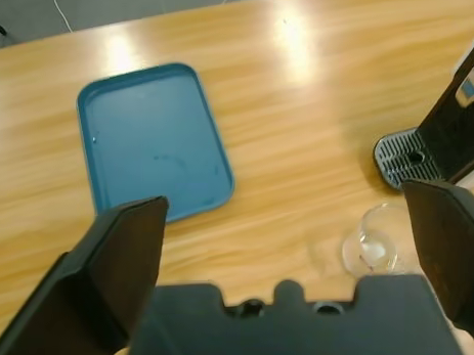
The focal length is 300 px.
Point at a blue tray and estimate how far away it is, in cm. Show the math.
Location: (152, 142)
Endpoints: (87, 161), (217, 131)
Apparent size = √((217 - 87)² + (161 - 131)²) = 133 px
Real size ≈ 17.2 cm
Depth = focal length × real size / apparent size = 300 × 17.2 / 133 = 38.8 cm
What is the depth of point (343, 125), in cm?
43.7
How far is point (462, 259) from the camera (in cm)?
8.3
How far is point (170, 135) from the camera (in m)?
0.417
